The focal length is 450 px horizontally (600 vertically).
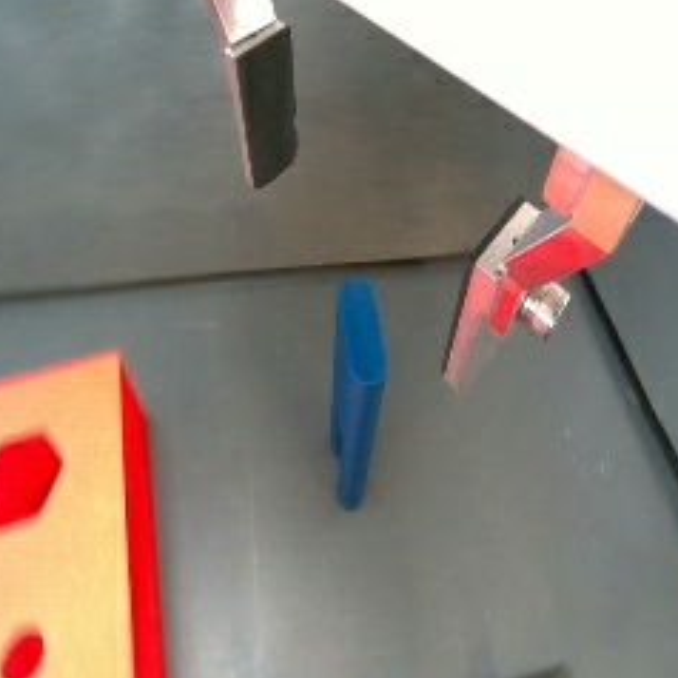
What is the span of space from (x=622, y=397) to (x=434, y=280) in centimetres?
13.5

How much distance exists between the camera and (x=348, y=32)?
29.0 cm

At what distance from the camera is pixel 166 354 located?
28.3 cm

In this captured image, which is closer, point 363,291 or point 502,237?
point 502,237

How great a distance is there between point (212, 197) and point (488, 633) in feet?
0.830

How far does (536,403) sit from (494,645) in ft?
0.382

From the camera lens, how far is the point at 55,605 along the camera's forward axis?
170 millimetres

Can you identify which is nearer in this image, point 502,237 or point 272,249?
point 502,237

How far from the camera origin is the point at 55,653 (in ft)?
0.536

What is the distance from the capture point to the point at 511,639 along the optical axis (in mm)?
221

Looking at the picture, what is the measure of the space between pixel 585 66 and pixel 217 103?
264 millimetres

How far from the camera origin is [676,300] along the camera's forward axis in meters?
0.282

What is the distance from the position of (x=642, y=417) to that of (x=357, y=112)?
0.781 ft

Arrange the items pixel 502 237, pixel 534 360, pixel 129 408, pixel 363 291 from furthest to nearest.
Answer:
pixel 534 360
pixel 129 408
pixel 363 291
pixel 502 237

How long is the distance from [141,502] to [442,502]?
0.160 metres

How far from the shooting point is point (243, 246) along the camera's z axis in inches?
11.98

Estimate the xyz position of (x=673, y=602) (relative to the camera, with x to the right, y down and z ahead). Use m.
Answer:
(0.177, 0.104, 0.234)

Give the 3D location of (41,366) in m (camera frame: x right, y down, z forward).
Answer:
(-0.186, 0.013, 0.274)

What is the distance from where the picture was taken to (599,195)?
0.266 feet

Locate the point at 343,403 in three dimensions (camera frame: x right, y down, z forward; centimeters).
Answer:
(0.2, 2.1, 19.3)

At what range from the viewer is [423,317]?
309 mm

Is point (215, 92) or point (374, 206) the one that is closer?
point (215, 92)

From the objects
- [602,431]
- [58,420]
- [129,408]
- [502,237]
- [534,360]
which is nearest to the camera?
[502,237]
